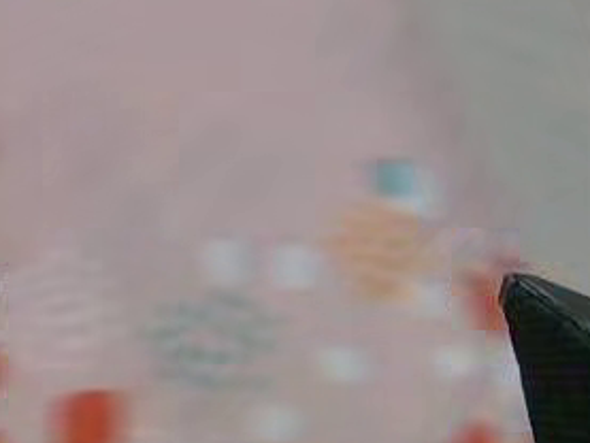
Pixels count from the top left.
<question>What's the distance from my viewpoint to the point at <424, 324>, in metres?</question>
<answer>It's about 0.420 metres away.</answer>
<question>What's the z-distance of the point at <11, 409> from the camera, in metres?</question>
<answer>I'd say 0.359 metres.</answer>
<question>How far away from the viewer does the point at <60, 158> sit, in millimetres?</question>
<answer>412 millimetres, roughly.</answer>
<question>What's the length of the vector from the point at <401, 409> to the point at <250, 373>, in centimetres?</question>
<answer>That's roughly 7.1 centimetres.</answer>
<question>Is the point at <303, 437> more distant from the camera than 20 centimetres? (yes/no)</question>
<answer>yes</answer>
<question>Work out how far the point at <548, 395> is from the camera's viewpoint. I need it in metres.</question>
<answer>Roughly 0.108 metres from the viewpoint.</answer>
